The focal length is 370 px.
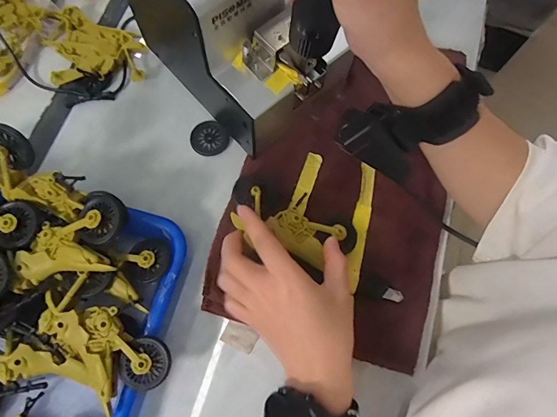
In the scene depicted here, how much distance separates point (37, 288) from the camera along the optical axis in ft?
0.921

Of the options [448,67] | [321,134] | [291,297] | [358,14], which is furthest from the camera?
[321,134]

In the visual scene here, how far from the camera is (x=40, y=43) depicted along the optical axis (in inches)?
15.66

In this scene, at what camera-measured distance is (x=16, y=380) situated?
28.2 cm

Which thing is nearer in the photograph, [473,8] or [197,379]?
[197,379]

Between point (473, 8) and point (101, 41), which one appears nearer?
point (101, 41)

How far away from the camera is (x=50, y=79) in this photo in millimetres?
381

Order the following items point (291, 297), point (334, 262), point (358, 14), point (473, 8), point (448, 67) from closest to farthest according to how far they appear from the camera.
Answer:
point (358, 14) → point (448, 67) → point (291, 297) → point (334, 262) → point (473, 8)

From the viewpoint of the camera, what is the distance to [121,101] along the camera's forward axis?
384 millimetres

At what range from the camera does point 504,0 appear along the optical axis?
109.8 centimetres

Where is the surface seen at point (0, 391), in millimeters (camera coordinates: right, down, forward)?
(-212, 140, 282)

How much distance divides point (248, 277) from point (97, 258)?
0.405 feet

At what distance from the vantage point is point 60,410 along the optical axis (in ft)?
0.949

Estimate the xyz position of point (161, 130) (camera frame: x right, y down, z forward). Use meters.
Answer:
(-0.120, -0.080, 0.377)

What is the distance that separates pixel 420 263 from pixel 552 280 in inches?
4.31

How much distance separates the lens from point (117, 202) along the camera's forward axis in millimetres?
294

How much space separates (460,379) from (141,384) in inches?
8.98

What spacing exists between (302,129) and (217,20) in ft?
0.446

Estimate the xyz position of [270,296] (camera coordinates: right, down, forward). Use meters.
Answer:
(-0.006, 0.066, 0.276)

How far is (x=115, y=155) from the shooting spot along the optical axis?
36.4 cm

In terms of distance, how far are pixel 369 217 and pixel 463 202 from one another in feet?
0.270

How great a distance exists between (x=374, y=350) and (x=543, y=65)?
1845 millimetres

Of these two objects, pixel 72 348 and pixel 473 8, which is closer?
pixel 72 348
